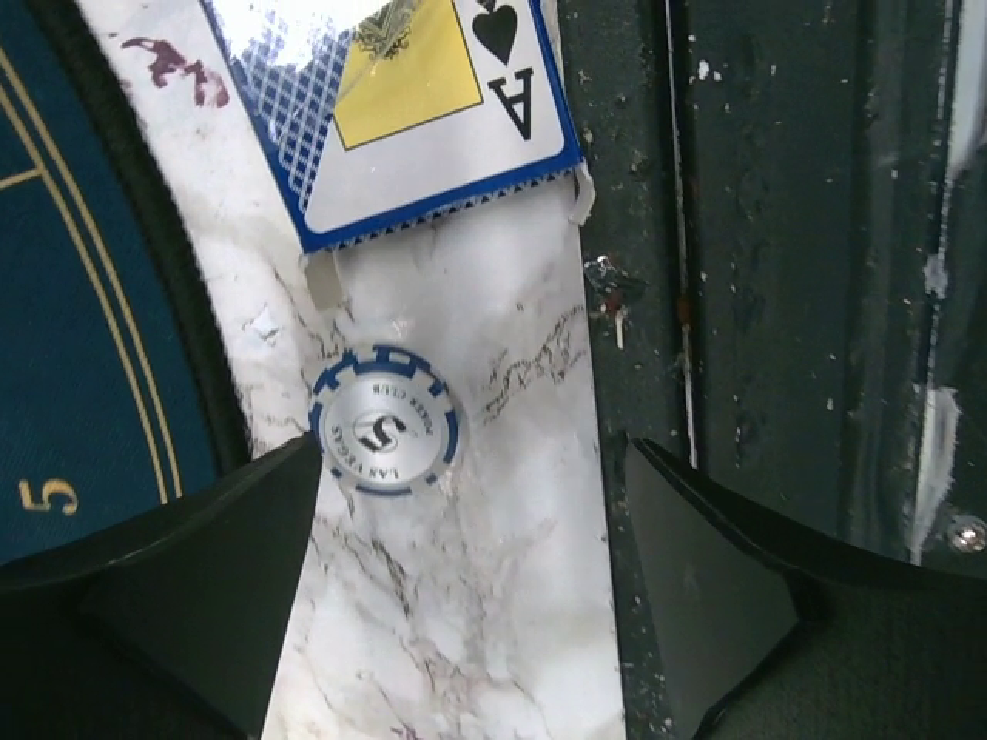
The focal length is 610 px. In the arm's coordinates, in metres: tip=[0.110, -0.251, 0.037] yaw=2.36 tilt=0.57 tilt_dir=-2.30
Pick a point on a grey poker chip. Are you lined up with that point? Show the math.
Grey poker chip: pixel (386, 420)
Spot straight below the gripper: (477, 418)
Offset right in the image ≈ -0.026 m
Offset up in the image ≈ -0.001 m
Image right, in the arm's axes = (cos(yaw), sin(yaw)) = (cos(2.36), sin(2.36)) = (-0.710, 0.704)
Image up, in the arm's axes = (-sin(yaw), cos(yaw)) = (-0.704, -0.710)
Move = offset right · image right + offset up · image up = -0.026 · (-0.710, 0.704) + (-0.001) · (-0.704, -0.710) = (0.019, -0.018) m
New position = tip + move = (0.110, -0.251) + (0.019, -0.018) = (0.129, -0.269) m
Distance to move = √(0.019² + (-0.018)²) = 0.026 m
Lined up (within 0.02 m)? 0.026 ≥ 0.02, so no
